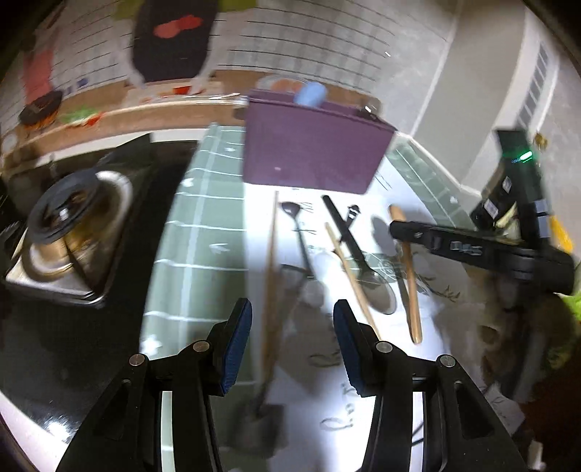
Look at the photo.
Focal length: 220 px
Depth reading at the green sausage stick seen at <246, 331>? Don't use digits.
green sausage stick not found
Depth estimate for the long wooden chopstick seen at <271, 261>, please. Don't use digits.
eight inches
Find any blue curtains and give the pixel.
not visible
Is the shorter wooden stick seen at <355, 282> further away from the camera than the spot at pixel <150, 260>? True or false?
true
